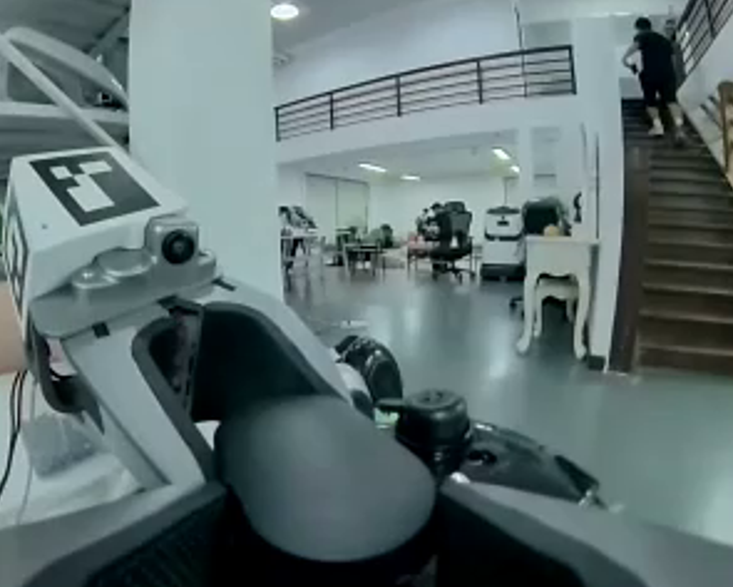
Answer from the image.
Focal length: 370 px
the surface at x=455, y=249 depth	5459 mm
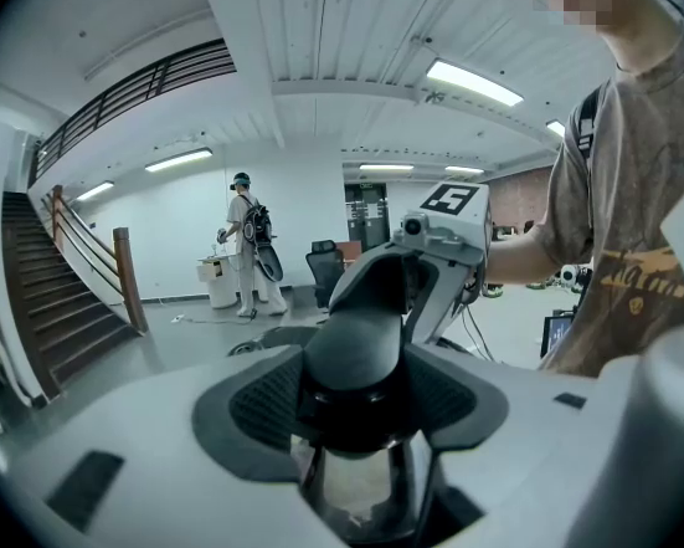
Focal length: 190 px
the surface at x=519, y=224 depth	3796 mm
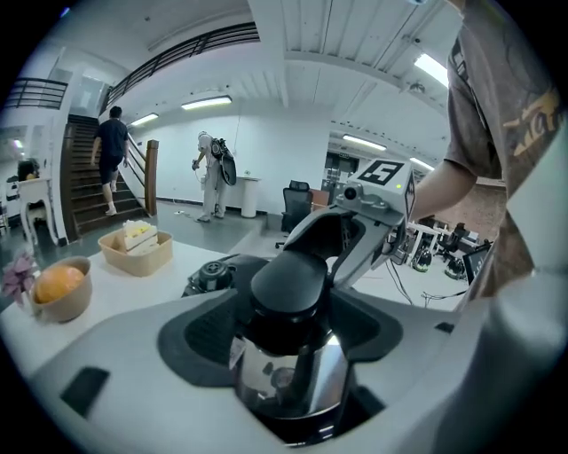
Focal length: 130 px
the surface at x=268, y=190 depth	2812 mm
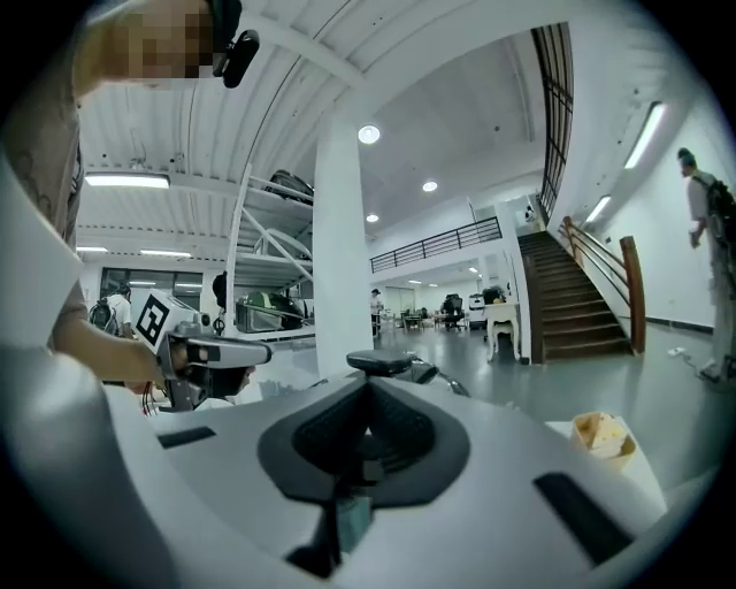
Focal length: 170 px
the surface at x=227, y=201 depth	2181 mm
